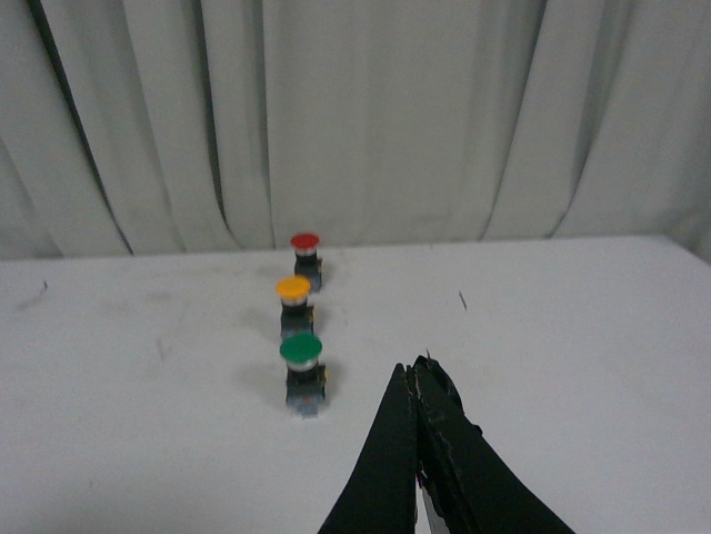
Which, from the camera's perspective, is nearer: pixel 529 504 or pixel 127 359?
pixel 529 504

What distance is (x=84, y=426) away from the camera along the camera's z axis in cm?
41.8

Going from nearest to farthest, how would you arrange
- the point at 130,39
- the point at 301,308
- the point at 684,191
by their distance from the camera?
1. the point at 301,308
2. the point at 130,39
3. the point at 684,191

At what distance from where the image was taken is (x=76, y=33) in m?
0.507

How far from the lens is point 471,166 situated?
2.096ft

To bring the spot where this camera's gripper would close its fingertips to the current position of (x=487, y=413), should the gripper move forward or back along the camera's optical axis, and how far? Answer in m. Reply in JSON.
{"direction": "forward", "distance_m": 0.323}

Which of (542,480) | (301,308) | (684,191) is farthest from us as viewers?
(684,191)

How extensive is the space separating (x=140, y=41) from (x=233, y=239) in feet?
0.961

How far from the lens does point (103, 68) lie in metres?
0.534

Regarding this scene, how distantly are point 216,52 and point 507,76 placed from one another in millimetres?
368

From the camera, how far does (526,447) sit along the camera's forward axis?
390 millimetres

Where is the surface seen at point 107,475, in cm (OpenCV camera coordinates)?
(-21.2, 17.3, 37.3)

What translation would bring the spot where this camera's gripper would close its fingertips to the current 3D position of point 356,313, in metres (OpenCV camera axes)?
(-0.008, 0.029, 0.465)

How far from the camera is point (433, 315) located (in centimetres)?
55.9

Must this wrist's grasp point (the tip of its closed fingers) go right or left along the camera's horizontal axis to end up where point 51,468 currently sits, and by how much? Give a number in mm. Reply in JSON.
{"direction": "left", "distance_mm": 273}

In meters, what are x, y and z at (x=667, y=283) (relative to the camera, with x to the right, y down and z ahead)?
(0.435, 0.015, 0.614)

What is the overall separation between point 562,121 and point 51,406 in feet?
2.289

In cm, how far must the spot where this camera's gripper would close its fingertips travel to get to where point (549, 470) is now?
34.4

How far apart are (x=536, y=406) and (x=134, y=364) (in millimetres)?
428

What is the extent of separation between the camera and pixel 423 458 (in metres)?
0.082

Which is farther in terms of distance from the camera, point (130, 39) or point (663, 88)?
point (663, 88)

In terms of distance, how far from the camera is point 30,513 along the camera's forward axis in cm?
34.7

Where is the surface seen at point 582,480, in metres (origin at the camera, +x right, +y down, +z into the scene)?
(0.187, 0.172, 0.363)

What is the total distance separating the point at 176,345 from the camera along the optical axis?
51.8 cm

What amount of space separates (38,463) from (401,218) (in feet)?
1.724

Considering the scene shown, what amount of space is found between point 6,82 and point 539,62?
657mm

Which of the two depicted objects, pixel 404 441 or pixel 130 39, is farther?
pixel 130 39
